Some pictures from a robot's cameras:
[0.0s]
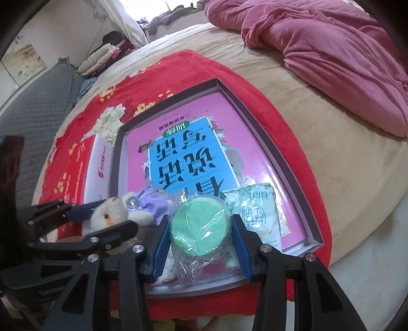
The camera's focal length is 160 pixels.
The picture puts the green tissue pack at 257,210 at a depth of one hundred twenty-nine millimetres.
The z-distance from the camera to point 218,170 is one hundred ninety-six millimetres.
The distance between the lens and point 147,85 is four hundred eighteen millimetres.
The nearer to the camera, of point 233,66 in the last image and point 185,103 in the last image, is point 185,103 in the last image.
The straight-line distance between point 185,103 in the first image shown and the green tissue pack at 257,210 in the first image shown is two hundred forty-four millimetres.
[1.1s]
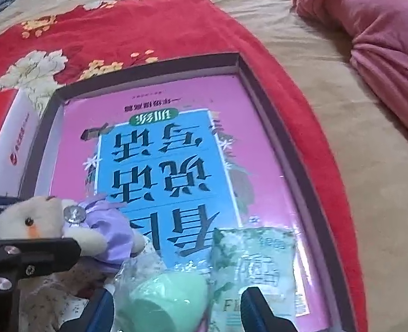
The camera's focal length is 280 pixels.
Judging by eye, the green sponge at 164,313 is one hundred twenty-five millimetres from the camera.
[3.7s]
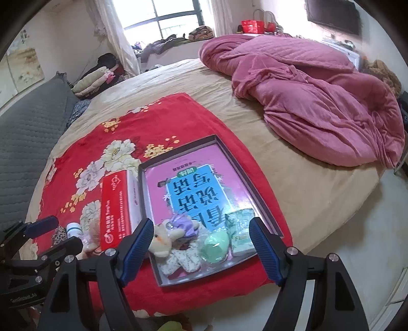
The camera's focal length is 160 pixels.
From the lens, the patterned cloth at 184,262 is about two hundred twenty-five millimetres away.
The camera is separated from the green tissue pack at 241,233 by two hundred thirty-nine millimetres.
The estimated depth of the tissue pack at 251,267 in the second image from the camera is one hundred fifty-two millimetres.
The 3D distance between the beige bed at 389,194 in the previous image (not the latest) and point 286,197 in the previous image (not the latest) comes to one hundred ten millimetres.
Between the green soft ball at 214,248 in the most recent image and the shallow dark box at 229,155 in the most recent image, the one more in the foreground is the green soft ball.
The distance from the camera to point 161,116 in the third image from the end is two hundred eighty-seven millimetres.
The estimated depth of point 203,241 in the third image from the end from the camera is ninety-two millimetres.
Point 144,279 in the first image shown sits sixty millimetres from the camera.
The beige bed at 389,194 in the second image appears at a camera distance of two hundred twenty-five millimetres.
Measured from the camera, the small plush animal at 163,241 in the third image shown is two hundred twenty-eight millimetres away.
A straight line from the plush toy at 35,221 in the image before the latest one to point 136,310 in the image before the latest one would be seventy-three millimetres long.
